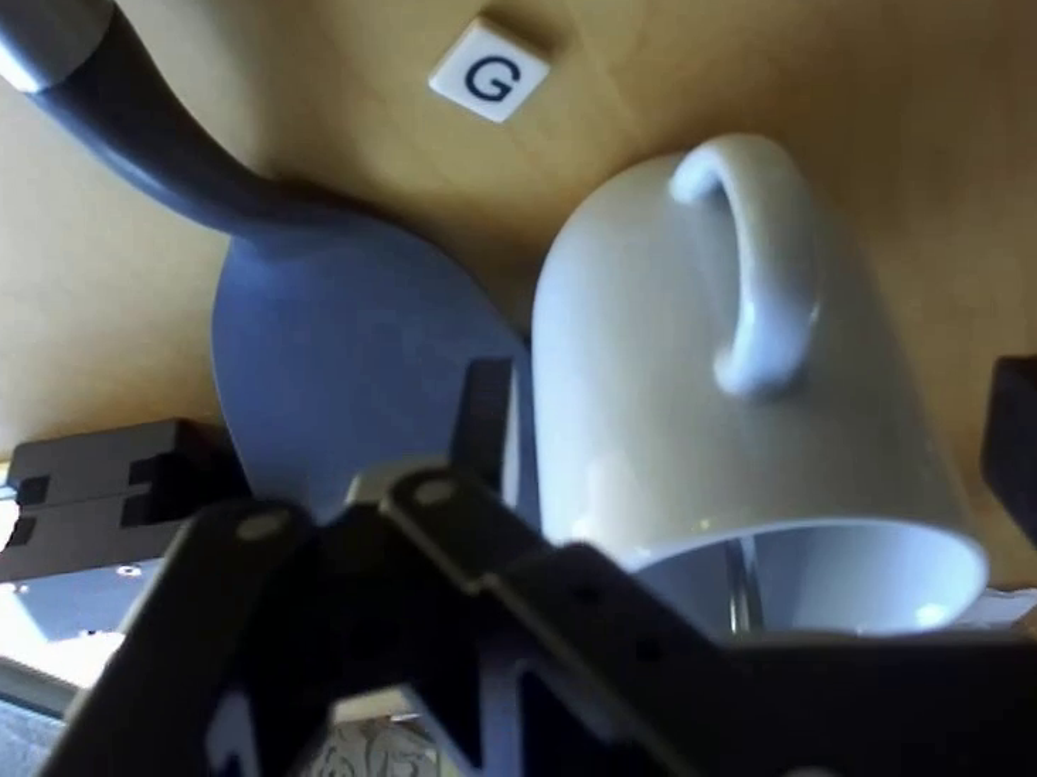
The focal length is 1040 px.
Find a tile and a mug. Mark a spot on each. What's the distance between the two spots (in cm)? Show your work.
Tile: at (490, 71), depth ≈ 20.4 cm
Mug: at (633, 381), depth ≈ 19.0 cm
Difference across the image ≈ 6.6 cm
Depth difference = 20.4 - 19.0 = 1.4 cm
Straight-line distance = √(difference across the image² + depth difference²) = √(6.6² + 1.4²) = 6.7 cm
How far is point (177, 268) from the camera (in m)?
0.25
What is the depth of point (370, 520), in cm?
12.2
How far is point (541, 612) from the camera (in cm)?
9.1
